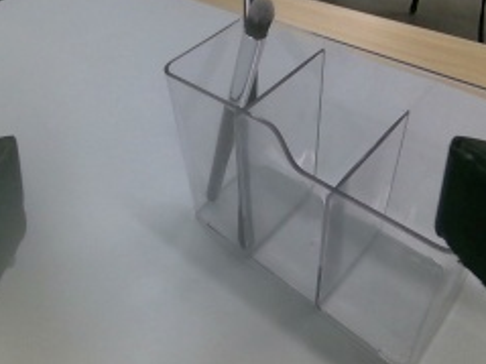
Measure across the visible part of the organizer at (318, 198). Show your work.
Real span ≈ 11.2 cm
Edge pixels: (265, 267), (377, 55)
Apparent span = √((377 − 265)² + (267 − 55)²) = 240 px
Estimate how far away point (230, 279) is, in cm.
22.1
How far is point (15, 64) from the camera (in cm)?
41.6
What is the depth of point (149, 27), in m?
0.432
